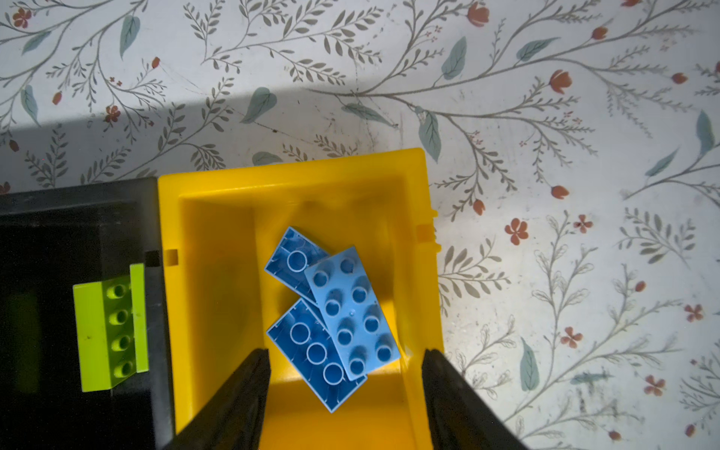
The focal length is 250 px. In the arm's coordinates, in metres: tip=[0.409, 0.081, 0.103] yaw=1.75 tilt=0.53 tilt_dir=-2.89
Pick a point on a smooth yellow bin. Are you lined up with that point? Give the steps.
Smooth yellow bin: pixel (291, 175)
Spot straight below the gripper: (354, 324)
Offset right in the image ≈ -0.027 m
Offset up in the image ≈ 0.070 m
Image right, in the arm's axes = (cos(yaw), sin(yaw)) = (cos(1.75), sin(1.75)) = (-0.178, 0.984)
Image up, in the arm's axes = (-sin(yaw), cos(yaw)) = (-0.984, -0.178)
Move = offset right · image right + offset up · image up = -0.027 · (-0.178, 0.984) + 0.070 · (-0.984, -0.178) = (-0.064, -0.039) m
New position = tip + move = (0.409, 0.081) + (-0.064, -0.039) = (0.345, 0.042) m
Length of the move = √((-0.064)² + (-0.039)²) = 0.075 m
Lined up (within 0.02 m)? 0.075 ≥ 0.02, so no
